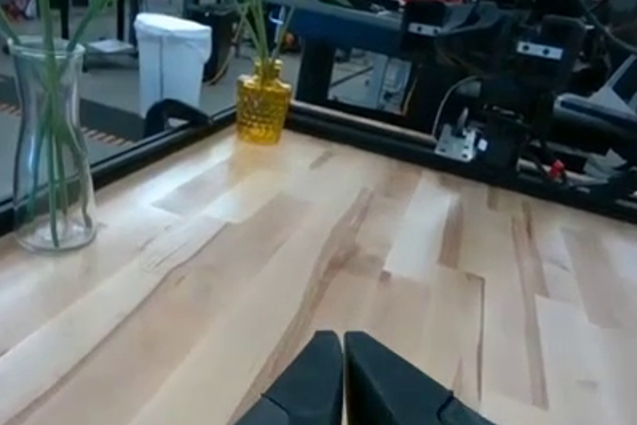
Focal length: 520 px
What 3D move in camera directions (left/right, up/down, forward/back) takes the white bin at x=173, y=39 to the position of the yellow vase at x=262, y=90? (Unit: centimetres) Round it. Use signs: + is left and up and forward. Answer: (-69, -111, -242)
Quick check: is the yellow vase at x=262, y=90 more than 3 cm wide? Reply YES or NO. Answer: YES
